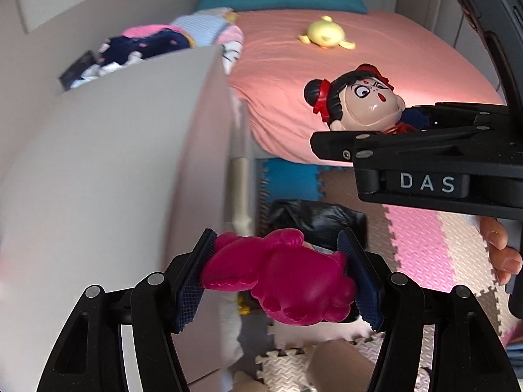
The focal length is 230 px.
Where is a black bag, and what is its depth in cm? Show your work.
Position in the image: (318, 220)
Edges: (267, 217), (367, 232)
Apparent size = sqrt((367 - 267)**2 + (232 - 217)**2) = 101 px
True size ~ 32.7 cm
Depth = focal length * true size / apparent size = 230 * 32.7 / 101 = 74.5 cm
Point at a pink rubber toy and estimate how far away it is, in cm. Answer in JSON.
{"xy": [301, 286], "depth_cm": 8.1}
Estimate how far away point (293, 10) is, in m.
1.452
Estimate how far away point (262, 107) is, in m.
0.800
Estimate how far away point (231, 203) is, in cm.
53.6
